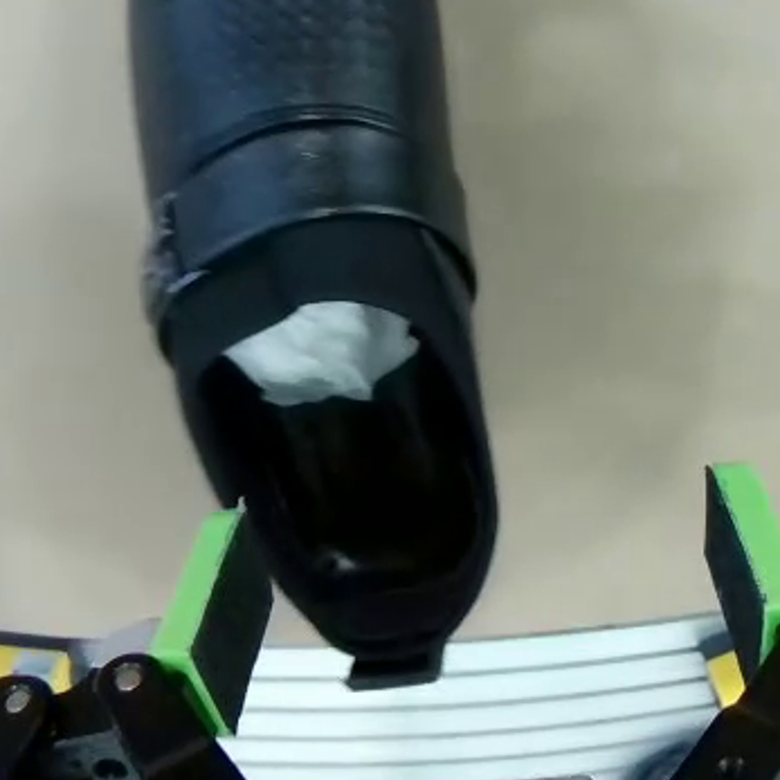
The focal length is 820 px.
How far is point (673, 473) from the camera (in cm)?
28.8
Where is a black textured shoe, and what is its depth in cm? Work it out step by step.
Position in the image: (291, 97)
Endpoints: (157, 215), (459, 186)
Span in pixels = √((459 − 157)² + (215 − 186)²) = 303 px
Physical span ≈ 6.9 cm
Depth = focal length × physical span / span in pixels = 820 × 6.9 / 303 = 18.7 cm
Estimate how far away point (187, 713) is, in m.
0.09
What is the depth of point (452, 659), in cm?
47.4
